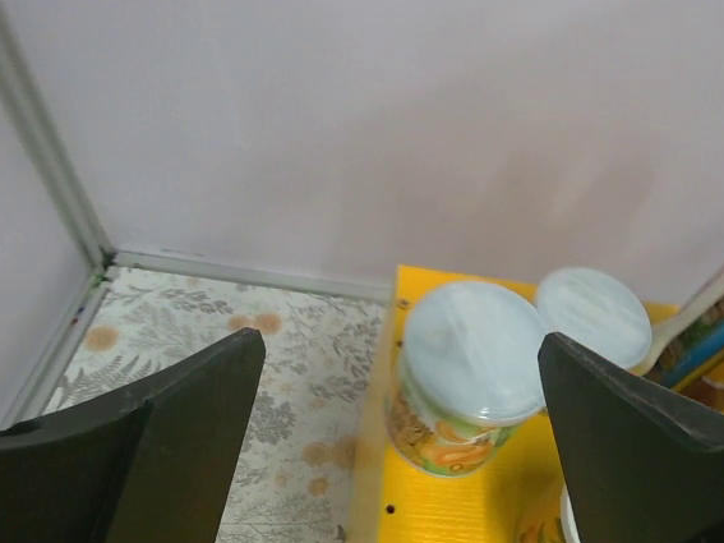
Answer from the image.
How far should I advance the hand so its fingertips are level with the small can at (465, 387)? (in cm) 2.2 cm
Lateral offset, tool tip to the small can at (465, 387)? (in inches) 1.1 in to the right
